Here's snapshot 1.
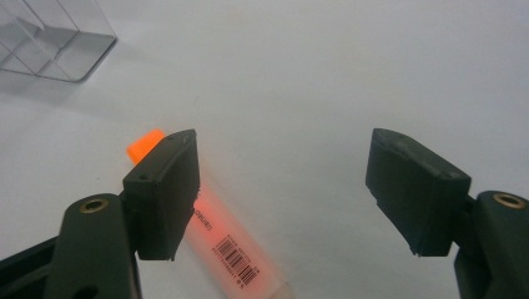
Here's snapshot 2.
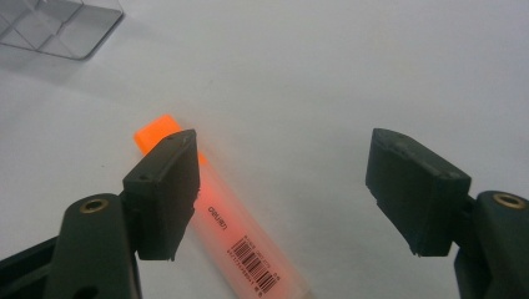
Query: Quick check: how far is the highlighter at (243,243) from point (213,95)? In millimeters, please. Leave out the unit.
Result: 98
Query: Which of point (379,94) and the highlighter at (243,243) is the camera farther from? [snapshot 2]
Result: point (379,94)
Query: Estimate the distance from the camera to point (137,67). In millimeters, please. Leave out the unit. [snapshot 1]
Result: 217
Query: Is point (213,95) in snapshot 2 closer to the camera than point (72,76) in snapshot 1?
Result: yes
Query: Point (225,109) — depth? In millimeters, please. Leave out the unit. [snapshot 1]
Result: 189
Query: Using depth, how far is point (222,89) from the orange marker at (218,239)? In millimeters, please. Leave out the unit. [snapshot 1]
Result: 113
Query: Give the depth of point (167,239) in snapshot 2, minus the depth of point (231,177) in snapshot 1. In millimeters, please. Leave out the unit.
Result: -91
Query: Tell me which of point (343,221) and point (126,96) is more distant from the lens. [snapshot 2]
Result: point (126,96)
